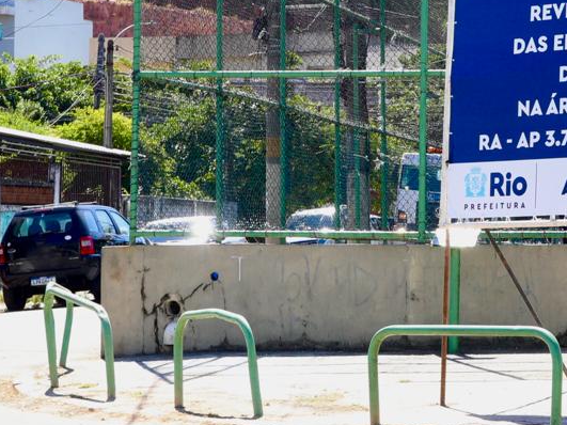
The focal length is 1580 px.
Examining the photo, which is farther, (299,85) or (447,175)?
(299,85)

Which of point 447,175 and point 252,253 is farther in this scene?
point 252,253

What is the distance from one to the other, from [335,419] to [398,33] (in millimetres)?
9064

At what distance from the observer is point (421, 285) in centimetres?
1424

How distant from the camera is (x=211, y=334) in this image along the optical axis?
14.7 meters

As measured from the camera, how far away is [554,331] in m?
14.0

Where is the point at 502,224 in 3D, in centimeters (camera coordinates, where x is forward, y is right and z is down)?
(1124, 156, 9)

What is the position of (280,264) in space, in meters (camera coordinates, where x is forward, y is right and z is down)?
(14.42, -0.03, 0.47)

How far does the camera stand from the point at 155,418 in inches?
428

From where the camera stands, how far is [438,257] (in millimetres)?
14249

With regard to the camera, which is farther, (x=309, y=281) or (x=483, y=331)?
(x=309, y=281)

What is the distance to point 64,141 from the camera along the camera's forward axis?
1617 inches

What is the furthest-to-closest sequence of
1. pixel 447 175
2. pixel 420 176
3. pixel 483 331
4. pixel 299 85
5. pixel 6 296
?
1. pixel 6 296
2. pixel 299 85
3. pixel 420 176
4. pixel 447 175
5. pixel 483 331

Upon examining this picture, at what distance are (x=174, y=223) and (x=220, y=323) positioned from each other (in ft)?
3.34

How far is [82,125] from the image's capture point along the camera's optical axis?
51.1 metres

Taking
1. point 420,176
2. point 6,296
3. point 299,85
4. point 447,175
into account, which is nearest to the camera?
point 447,175

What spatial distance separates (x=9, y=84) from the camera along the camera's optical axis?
210 feet

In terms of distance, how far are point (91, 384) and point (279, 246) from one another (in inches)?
97.6

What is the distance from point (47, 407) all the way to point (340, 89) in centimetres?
613

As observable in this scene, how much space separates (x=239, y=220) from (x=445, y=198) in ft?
12.8

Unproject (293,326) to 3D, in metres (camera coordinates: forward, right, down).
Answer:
(14.45, 0.09, 1.03)

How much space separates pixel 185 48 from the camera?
15332 mm

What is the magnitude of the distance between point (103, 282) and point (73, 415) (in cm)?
328
